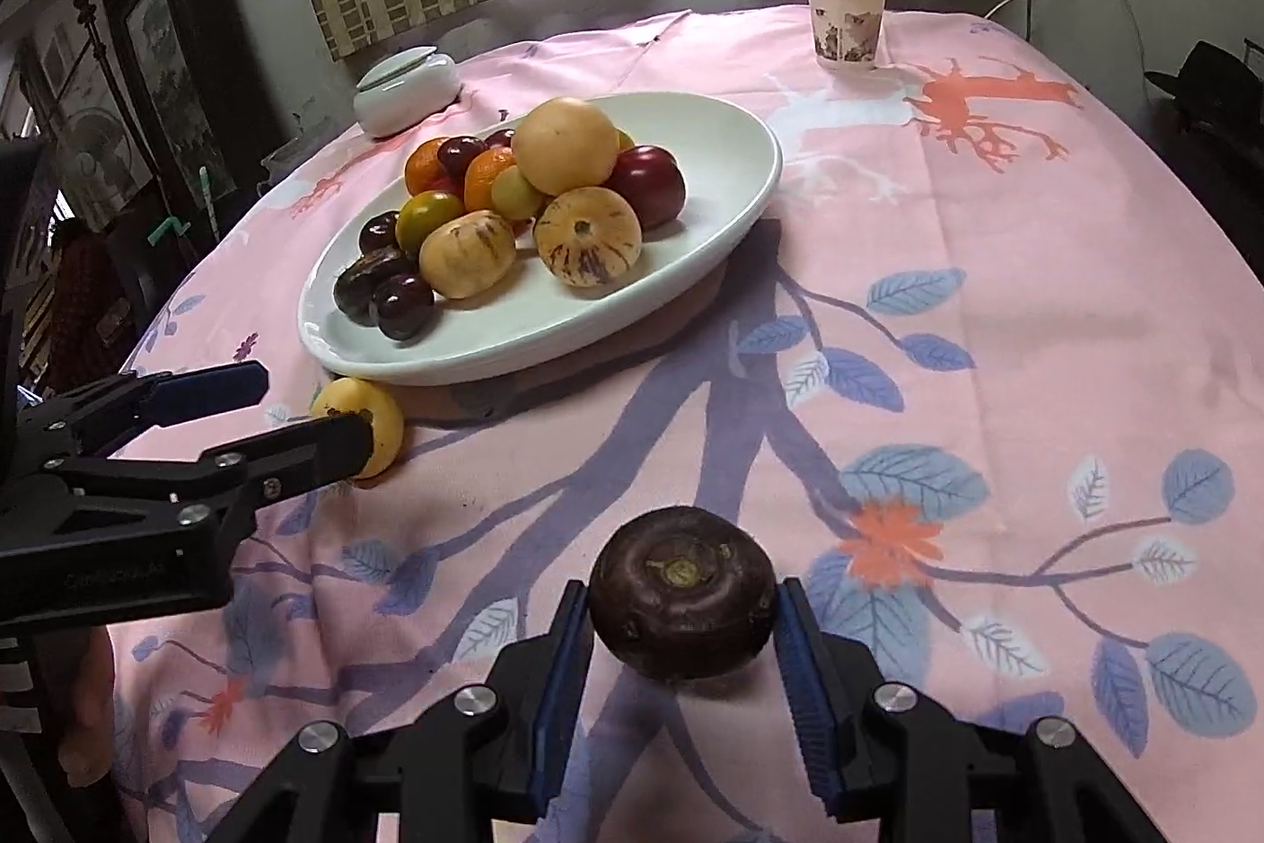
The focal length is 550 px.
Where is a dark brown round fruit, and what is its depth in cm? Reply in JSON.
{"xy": [681, 588], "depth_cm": 11.1}
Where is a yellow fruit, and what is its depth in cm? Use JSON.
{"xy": [362, 398], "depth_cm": 17.7}
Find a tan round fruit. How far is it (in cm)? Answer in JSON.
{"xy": [586, 235], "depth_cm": 20.0}
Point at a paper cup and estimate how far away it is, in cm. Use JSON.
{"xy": [846, 8], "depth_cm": 32.4}
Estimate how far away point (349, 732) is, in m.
0.130
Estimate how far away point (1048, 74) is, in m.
0.319
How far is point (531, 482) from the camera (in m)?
0.179
